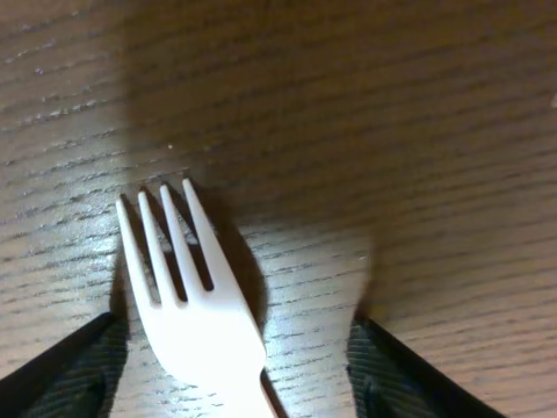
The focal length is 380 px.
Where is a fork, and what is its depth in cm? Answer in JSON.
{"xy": [203, 334], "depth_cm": 8.4}
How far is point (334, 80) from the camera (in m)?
0.069
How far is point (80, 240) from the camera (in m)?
0.087
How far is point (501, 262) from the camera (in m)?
0.084
